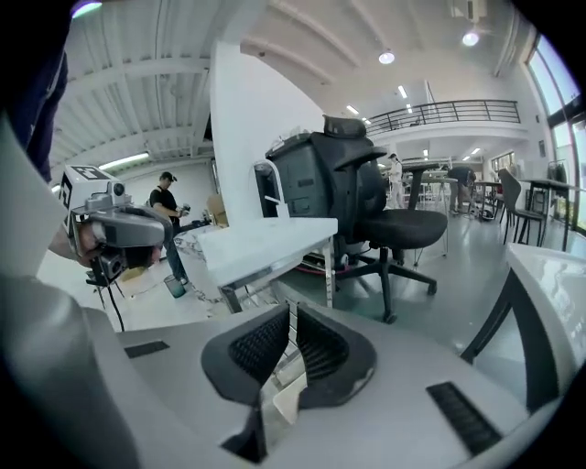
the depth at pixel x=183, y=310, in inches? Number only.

48.0

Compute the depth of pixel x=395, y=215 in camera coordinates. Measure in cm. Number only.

57.0

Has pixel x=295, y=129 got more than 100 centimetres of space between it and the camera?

Yes.

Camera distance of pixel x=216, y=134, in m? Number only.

0.792

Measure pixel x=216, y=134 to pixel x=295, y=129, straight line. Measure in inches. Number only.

69.4

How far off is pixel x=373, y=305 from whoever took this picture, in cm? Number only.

62.9

